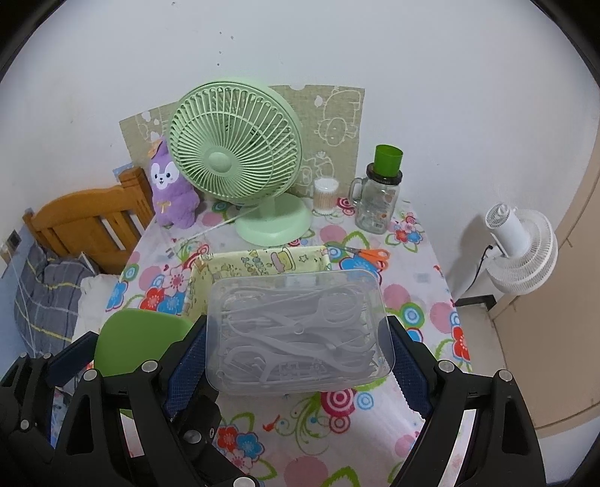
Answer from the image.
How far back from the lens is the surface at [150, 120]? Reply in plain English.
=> About 40.0 cm.
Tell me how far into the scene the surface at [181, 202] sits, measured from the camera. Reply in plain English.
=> Approximately 47.2 cm.
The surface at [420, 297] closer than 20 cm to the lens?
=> no
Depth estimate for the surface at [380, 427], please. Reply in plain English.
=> About 24.0 cm from the camera.
